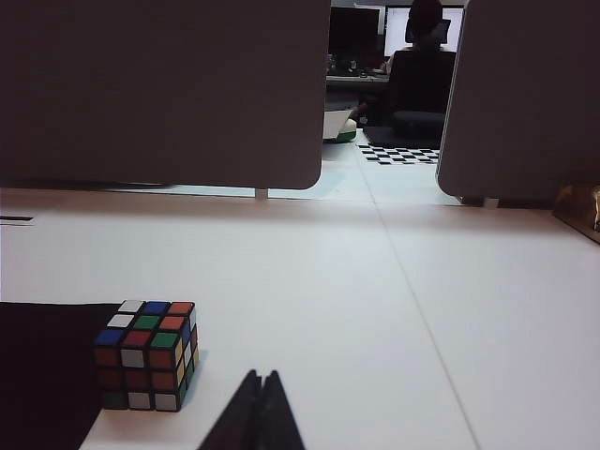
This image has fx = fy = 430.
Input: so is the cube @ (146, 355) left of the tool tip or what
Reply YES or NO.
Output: YES.
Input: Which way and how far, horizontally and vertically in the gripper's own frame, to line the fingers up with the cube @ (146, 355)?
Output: 10.3 cm to the left / 15.0 cm down.
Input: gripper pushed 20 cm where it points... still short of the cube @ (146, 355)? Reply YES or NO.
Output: NO.
